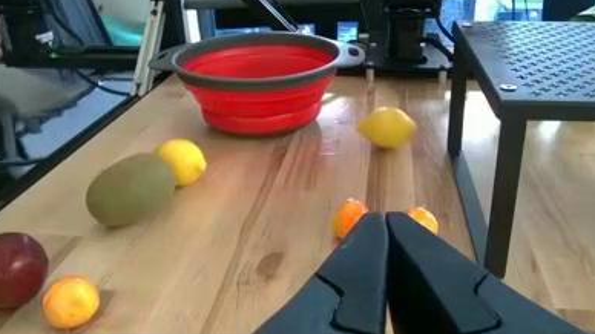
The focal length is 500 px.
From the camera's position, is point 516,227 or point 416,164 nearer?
point 516,227

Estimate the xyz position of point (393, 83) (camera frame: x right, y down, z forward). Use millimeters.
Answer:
(140, -121, 711)

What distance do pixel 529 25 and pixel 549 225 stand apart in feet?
0.604

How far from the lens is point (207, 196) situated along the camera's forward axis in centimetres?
46.5

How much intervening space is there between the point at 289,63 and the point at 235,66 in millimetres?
70

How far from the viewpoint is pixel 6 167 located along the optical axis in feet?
1.630

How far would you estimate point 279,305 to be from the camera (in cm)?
33.9

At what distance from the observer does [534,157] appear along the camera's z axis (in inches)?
19.73

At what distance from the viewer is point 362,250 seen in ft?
0.276

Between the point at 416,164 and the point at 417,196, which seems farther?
the point at 416,164

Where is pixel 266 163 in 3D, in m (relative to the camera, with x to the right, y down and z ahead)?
(-0.030, -0.004, 0.517)

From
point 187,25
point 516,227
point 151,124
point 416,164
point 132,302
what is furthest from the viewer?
point 187,25

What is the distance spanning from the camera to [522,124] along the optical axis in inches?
11.10

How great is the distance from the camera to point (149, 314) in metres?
0.339

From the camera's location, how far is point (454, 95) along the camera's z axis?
0.485 m

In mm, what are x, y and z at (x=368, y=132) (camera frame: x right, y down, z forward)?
(75, -36, 516)

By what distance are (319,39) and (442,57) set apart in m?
0.215

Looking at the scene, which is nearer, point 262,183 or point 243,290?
point 243,290

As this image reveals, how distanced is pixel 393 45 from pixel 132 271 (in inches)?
20.26

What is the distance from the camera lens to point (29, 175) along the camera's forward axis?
0.513 m

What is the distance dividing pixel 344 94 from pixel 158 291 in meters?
0.405

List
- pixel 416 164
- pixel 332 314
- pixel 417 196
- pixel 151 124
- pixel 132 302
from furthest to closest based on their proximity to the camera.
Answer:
1. pixel 151 124
2. pixel 416 164
3. pixel 417 196
4. pixel 132 302
5. pixel 332 314

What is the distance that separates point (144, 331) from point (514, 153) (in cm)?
25.4
